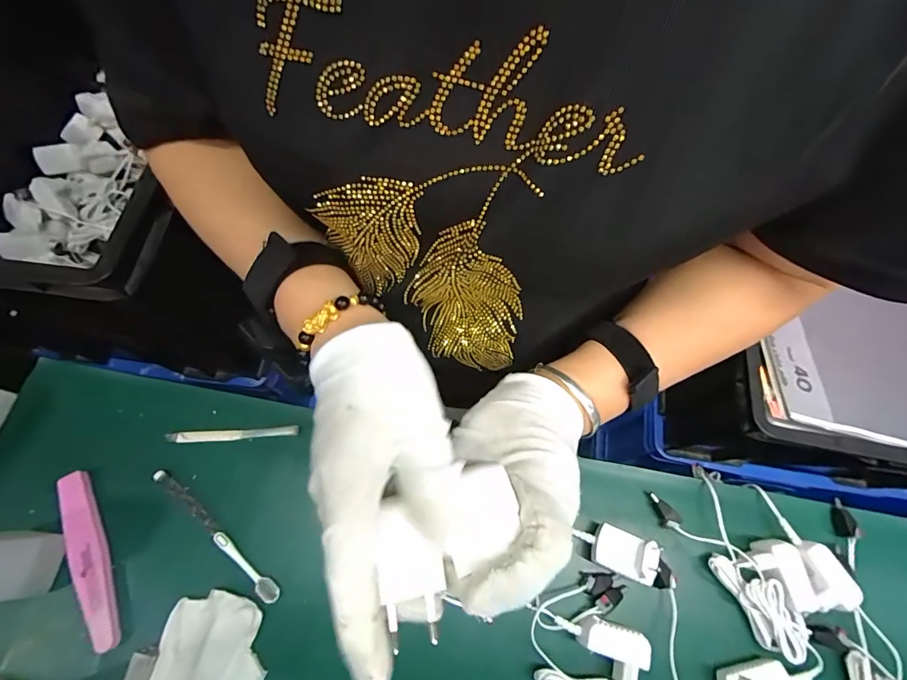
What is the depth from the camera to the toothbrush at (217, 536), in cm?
42.9
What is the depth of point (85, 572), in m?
0.405
